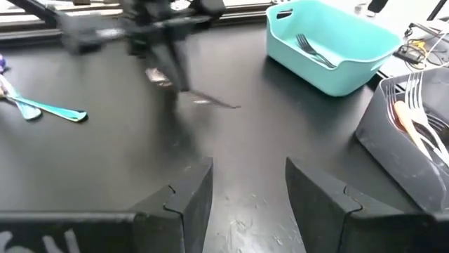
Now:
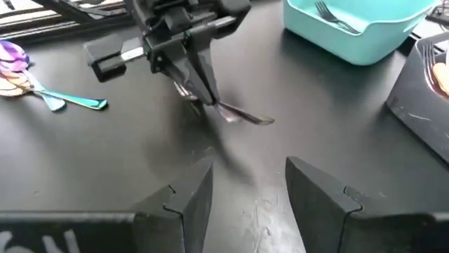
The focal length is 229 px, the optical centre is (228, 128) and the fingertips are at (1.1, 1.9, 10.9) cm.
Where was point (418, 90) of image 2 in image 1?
[382, 123]
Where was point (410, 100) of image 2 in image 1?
[375, 131]
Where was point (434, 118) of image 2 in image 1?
[395, 150]
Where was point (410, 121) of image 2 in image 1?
[375, 151]
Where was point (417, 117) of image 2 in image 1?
[380, 147]
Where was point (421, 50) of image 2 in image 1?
[384, 90]
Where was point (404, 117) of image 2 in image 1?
[370, 146]
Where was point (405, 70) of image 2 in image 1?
[372, 103]
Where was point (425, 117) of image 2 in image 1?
[387, 148]
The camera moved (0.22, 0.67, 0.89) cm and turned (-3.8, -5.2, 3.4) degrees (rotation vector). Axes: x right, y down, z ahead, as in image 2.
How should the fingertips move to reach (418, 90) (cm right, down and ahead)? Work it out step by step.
Same point in image 1: (382, 123)
Lens distortion: small
With the camera's turn undone = (382, 123) rotated by (3.8, 5.2, -3.4) degrees = (414, 96)
Parallax in y = 96 − 90 = 6 px, too small to triangulate
Estimated depth ≈ 24.8 cm
Right of the camera ≈ 20.9 cm
Down from the camera ≈ -4.2 cm
Offset = (right, down, depth) − fingertips = (20.9, -4.2, 24.8) − (1.1, 1.9, 10.9) = (19.8, -6.1, 13.9) cm
Between the fingers? no
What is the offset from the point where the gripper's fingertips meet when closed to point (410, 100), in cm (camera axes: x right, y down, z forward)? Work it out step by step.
Same point in image 1: (375, 131)
Lens distortion: small
With the camera's turn undone = (375, 131) rotated by (3.8, 5.2, -3.4) degrees = (406, 106)
Parallax in y = 106 − 100 = 6 px, too small to triangulate
Estimated depth ≈ 26.0 cm
Right of the camera ≈ 21.0 cm
Down from the camera ≈ -3.2 cm
Offset = (right, down, depth) − fingertips = (21.0, -3.2, 26.0) − (1.1, 1.9, 10.9) = (19.9, -5.1, 15.1) cm
Between the fingers? no
